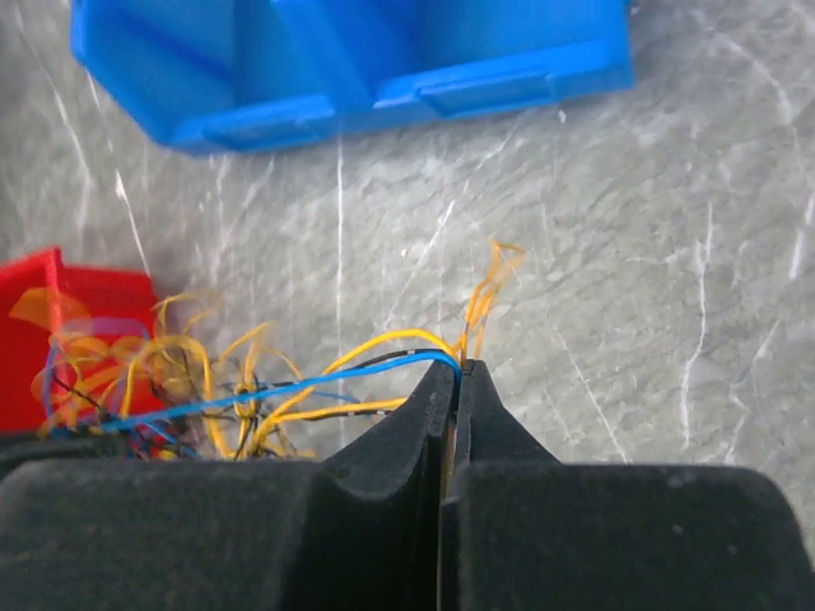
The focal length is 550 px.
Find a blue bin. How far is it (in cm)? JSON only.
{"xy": [237, 75], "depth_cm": 41.0}
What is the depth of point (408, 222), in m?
0.361
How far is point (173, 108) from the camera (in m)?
0.361
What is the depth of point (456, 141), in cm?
35.2
